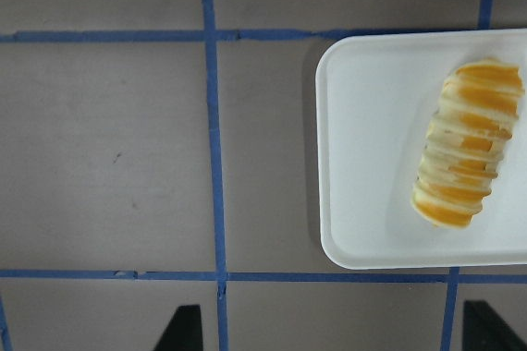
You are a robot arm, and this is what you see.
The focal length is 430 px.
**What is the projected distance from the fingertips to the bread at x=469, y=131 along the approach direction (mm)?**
approximately 195 mm

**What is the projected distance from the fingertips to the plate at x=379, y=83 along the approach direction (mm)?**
approximately 231 mm

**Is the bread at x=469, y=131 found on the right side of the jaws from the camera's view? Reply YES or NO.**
YES

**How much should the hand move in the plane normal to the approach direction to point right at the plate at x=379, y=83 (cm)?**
right by 6.0 cm, up by 10.3 cm

